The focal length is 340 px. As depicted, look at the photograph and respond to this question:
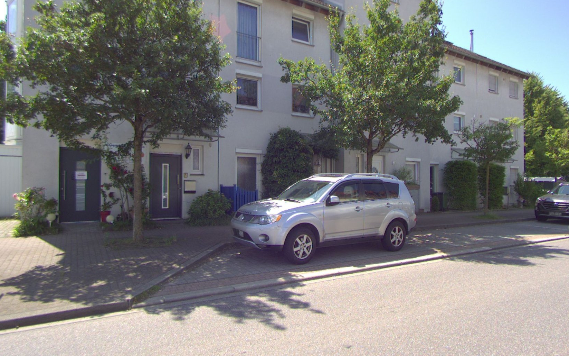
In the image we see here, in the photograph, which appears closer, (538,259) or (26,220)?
(538,259)

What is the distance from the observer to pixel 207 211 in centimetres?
1037

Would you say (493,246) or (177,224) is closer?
(493,246)

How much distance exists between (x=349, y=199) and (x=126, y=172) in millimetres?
5964

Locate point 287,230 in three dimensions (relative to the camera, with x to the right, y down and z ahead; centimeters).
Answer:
(5, 92, 626)

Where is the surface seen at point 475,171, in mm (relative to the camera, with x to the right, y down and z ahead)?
(10593, -344, 19338)

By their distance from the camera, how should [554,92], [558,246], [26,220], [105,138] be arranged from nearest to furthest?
[26,220] → [558,246] → [105,138] → [554,92]

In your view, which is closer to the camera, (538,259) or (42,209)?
(538,259)

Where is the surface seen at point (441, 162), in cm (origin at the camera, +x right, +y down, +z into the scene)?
(847, -82, 1877)

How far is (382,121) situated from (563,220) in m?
9.55

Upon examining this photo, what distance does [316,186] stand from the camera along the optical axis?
8.52 metres

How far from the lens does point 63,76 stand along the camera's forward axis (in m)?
6.26

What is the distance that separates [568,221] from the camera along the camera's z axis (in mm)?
13756

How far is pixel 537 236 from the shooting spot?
33.5ft

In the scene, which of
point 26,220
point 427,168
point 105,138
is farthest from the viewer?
point 427,168

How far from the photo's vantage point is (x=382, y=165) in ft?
50.8

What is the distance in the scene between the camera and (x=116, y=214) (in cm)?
985

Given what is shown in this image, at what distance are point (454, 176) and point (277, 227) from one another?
14482 millimetres

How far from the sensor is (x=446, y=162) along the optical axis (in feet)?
58.8

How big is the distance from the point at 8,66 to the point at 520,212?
61.6ft

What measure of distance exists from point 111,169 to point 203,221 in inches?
115

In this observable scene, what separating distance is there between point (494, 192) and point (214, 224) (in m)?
16.3

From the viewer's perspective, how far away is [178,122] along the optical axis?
6.93m
